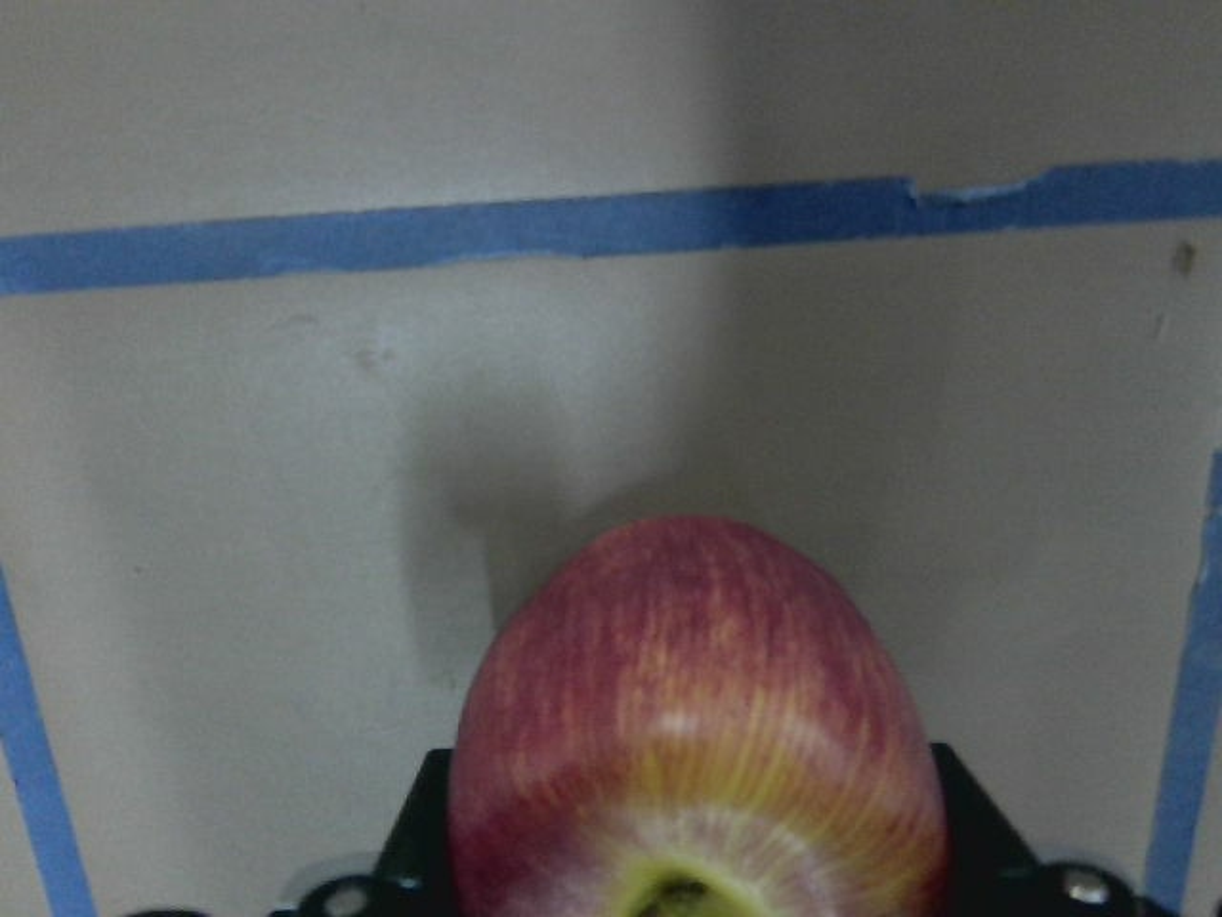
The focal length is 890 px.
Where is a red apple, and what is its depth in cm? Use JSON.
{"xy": [690, 740], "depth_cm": 12.9}
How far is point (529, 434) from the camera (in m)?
0.160
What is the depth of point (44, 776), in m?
0.181
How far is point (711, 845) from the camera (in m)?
0.128
